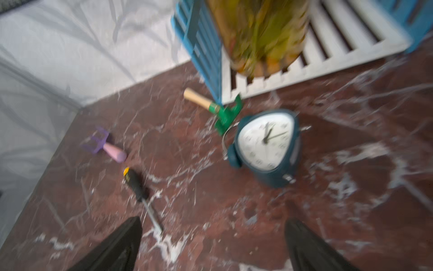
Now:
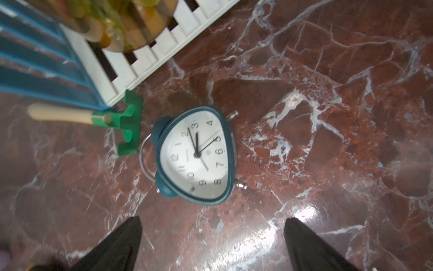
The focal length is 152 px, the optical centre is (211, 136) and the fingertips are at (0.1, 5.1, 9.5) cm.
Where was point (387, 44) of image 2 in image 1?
out of view
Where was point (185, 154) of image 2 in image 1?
[256, 139]
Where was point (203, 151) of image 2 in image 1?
[269, 142]
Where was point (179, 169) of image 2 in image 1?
[247, 147]
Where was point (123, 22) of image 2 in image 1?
[256, 63]
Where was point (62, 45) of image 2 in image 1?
[218, 67]
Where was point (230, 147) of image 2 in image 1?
[291, 147]
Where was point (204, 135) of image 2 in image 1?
[276, 131]
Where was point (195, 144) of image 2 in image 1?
[266, 135]
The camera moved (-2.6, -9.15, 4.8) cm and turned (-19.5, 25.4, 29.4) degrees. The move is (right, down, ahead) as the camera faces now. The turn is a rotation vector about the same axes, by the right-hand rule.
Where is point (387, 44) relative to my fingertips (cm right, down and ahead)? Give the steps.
Match in image 1: out of view, so can't triangulate
Depth: about 16.8 cm
Right of the camera: about 19.5 cm
Down from the camera: about -9.5 cm
From the fingertips = (right, down, depth) - fingertips = (19.5, -9.5, 16.8) - (0.1, 5.1, 9.5) = (19.4, -14.6, 7.3) cm
If I closed now, would that point be between the fingertips? no
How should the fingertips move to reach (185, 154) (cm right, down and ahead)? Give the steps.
Match in image 1: (256, 139)
Lens distortion: small
Without the rotation = (256, 139) rotated by (19.5, -25.4, -29.4) degrees = (172, 81)
Parallax in y = 81 - 154 = -73 px
Pixels from centre = 81 - 136 = -55 px
Depth = (focal length * move down - pixels from centre * move ahead) / parallax = (152 * (-9.15) - (-55) * 4.8) / (-73) = (-1390.8 - (-264)) / (-73) = -1126.8 / (-73) = 15.4 cm
Right of the camera = (x - centre x) * depth / focal length = (185 - 211) * 15.4 / 152 = -2.6 cm
Down from the camera = (y - centre y) * depth / focal length = (154 - 136) * 15.4 / 152 = 1.8 cm
From the fingertips = (right, down, depth) - fingertips = (-2.6, 1.8, 15.4) - (0.1, 5.1, 9.5) = (-2.7, -3.3, 5.9) cm
If I closed now, would that point be between the fingertips? no
